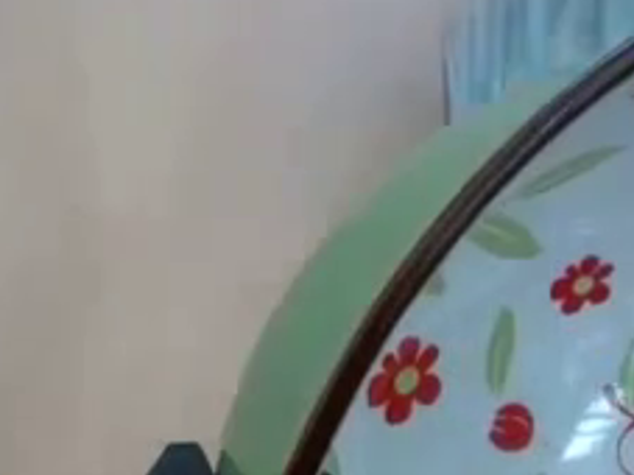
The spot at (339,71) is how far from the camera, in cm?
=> Around 35.0 centimetres.
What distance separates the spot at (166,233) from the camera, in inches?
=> It's roughly 12.9 inches from the lens.
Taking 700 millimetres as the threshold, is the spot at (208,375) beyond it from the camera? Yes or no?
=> No.
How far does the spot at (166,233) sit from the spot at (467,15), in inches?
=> It comes to 5.4 inches.
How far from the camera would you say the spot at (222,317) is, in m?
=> The depth is 0.324 metres.
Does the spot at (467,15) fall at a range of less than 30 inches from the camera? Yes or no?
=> Yes.
